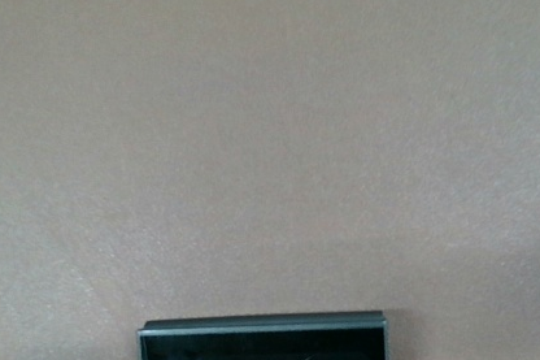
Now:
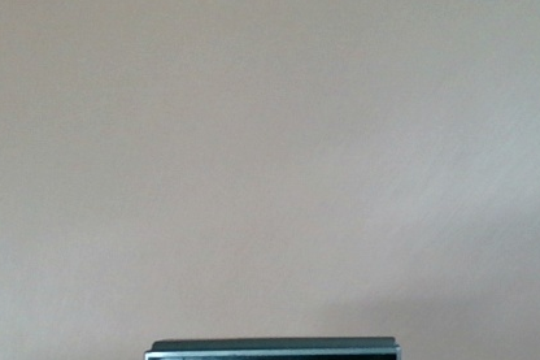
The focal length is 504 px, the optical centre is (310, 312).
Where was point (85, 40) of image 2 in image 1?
out of view
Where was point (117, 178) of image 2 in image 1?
out of view
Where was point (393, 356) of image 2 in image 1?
moved
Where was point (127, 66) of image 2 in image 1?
out of view
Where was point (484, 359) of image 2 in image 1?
out of view
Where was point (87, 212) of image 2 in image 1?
out of view
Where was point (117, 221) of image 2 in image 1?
out of view
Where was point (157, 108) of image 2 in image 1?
out of view
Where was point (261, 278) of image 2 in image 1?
out of view
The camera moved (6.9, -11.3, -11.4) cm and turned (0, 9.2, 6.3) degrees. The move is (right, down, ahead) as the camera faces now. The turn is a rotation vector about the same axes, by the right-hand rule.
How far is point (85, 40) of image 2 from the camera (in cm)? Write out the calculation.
In image 1: out of view, so can't triangulate
Depth ≈ 24.8 cm
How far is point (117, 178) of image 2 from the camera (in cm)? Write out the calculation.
In image 1: out of view, so can't triangulate
Depth ≈ 25.2 cm
